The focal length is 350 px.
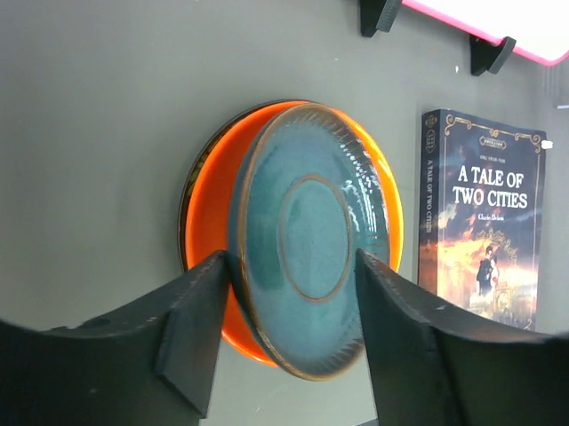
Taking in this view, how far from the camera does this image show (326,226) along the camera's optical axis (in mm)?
198

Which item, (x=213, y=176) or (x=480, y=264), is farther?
(x=480, y=264)

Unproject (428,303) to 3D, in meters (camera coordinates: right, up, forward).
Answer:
(0.035, -0.023, 0.087)

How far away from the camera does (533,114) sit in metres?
0.394

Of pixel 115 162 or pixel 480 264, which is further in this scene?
pixel 480 264

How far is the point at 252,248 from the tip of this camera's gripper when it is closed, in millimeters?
20

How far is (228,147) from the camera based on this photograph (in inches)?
6.78

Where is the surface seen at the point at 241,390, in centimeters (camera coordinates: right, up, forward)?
(-2.9, -10.9, 21.1)

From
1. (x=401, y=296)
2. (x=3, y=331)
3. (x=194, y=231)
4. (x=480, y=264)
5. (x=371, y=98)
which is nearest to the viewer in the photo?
(x=3, y=331)

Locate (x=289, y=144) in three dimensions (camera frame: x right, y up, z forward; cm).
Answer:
(0.0, 3.6, 18.0)

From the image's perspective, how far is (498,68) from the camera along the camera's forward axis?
0.318 m

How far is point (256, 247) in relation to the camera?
0.527 feet

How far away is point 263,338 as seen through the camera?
152 mm

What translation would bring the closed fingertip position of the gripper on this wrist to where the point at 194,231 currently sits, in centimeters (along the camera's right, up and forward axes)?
(-4.6, 1.1, 1.5)

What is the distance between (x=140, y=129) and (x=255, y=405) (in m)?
0.178

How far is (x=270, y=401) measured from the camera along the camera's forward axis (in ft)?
0.726

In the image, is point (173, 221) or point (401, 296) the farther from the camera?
point (173, 221)

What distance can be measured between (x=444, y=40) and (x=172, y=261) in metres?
0.301

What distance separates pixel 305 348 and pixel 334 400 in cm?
10.5

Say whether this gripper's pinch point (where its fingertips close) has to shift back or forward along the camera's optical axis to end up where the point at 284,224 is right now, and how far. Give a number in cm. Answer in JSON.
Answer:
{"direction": "forward", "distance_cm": 2.8}

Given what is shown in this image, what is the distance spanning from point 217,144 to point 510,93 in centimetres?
34.9

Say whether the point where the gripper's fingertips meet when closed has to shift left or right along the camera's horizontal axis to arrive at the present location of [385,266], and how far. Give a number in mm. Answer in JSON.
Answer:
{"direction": "right", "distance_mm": 32}

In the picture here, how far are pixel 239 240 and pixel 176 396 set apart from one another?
0.068 meters

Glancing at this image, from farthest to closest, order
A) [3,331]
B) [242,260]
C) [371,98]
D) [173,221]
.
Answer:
[371,98] → [173,221] → [242,260] → [3,331]

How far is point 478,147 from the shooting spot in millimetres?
303

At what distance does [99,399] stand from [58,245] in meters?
0.132

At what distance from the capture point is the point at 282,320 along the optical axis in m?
0.167
